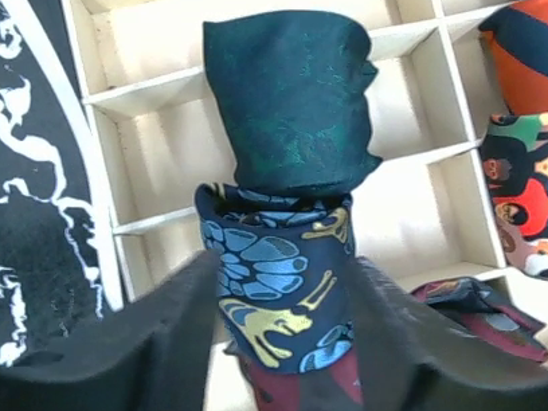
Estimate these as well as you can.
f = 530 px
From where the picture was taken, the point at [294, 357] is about 7.9 in away.
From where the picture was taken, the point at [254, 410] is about 10.6 in away.
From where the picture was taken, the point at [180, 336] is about 3.7 in away.
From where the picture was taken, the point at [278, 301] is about 7.5 in away.
